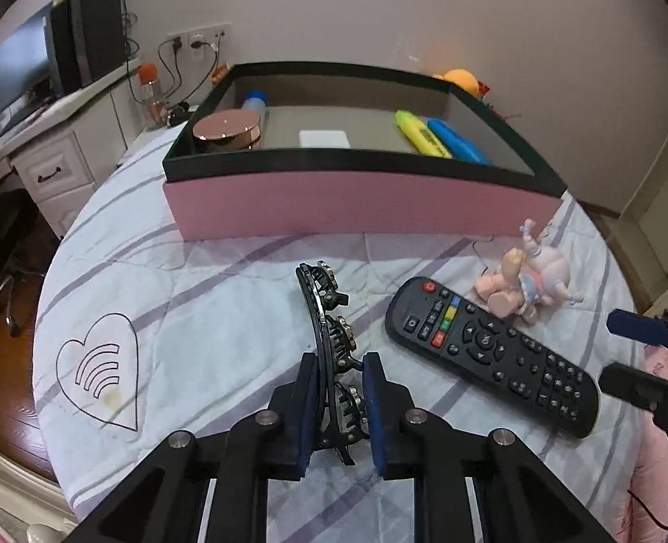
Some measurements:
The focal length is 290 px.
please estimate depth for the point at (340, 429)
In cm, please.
11cm from the camera.

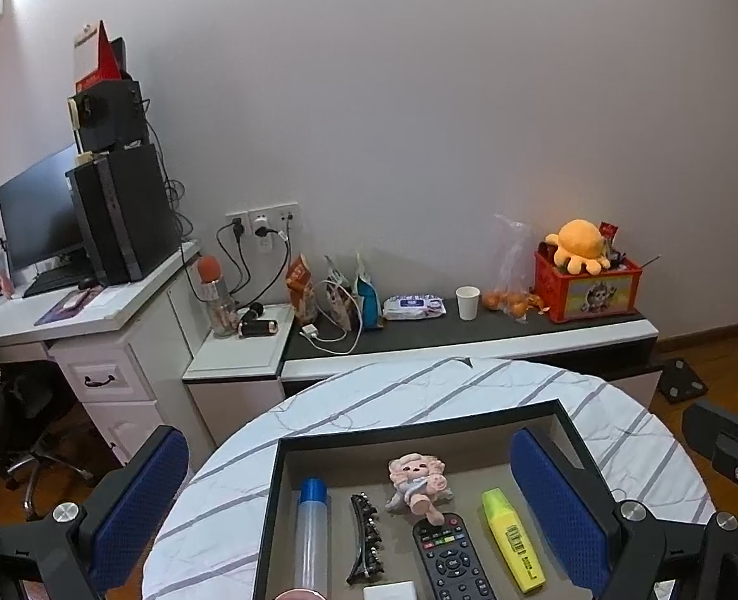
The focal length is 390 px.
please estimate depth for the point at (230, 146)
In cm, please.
111cm from the camera.

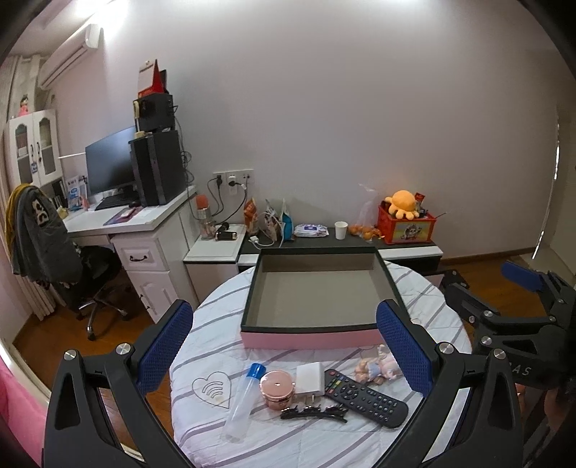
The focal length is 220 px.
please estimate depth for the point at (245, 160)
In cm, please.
122cm from the camera.

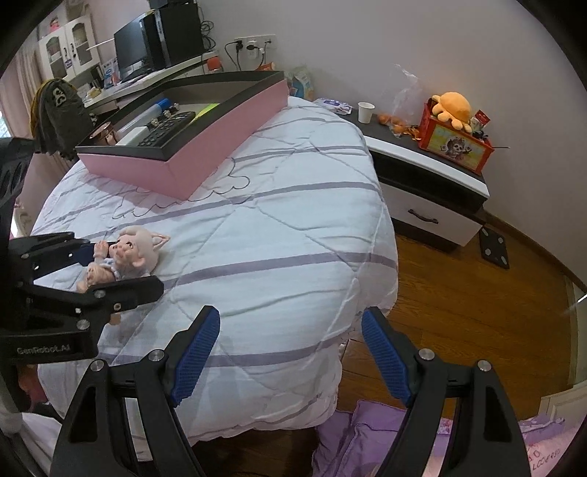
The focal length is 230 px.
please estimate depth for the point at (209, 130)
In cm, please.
19cm from the camera.

